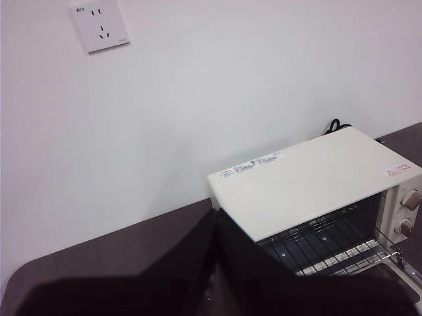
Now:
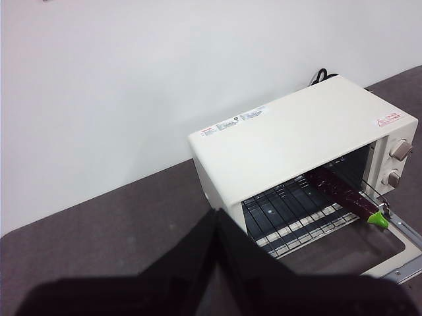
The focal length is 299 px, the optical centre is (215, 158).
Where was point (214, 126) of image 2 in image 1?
[232, 168]
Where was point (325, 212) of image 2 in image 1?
[338, 258]
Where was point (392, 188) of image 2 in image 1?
[405, 238]
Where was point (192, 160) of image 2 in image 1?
[209, 199]
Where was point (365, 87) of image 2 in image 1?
[376, 138]
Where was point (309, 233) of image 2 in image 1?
hidden
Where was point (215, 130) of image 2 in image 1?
[232, 172]
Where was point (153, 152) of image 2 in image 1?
[171, 190]
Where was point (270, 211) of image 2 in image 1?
[283, 255]
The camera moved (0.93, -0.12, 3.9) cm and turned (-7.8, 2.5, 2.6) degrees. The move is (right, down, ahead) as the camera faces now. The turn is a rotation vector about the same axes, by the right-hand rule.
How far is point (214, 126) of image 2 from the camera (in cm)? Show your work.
Match in image 1: (232, 168)
Lens distortion: small
Corrected for the turn = (232, 168) rotated by (7.8, -2.5, -2.6) degrees = (218, 127)
Disparity in x = 218 - 214 = 4 px, too small to triangulate
Estimated depth ~ 60.0 cm
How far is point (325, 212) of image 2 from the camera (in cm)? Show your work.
Match in image 1: (338, 258)
Lens distortion: small
Corrected for the turn = (338, 258) rotated by (7.8, -2.5, -2.6) degrees = (322, 208)
Disparity in y = 208 - 212 = -4 px, too small to triangulate
Estimated depth ~ 60.5 cm
